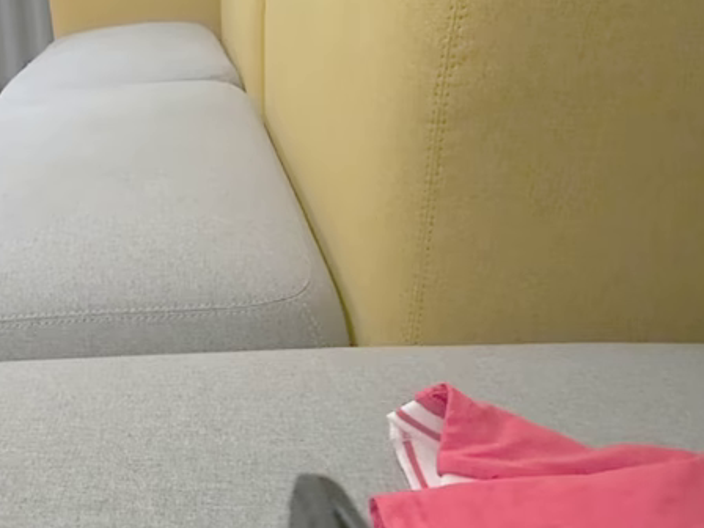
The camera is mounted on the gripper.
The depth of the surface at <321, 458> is 37.3 cm.
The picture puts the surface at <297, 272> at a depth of 74.1 cm.
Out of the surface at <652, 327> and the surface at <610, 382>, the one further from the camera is the surface at <652, 327>.
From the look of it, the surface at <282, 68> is 127.8 cm from the camera.
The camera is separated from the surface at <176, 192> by 86.4 cm.
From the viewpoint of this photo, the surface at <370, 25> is 72.4 cm away.
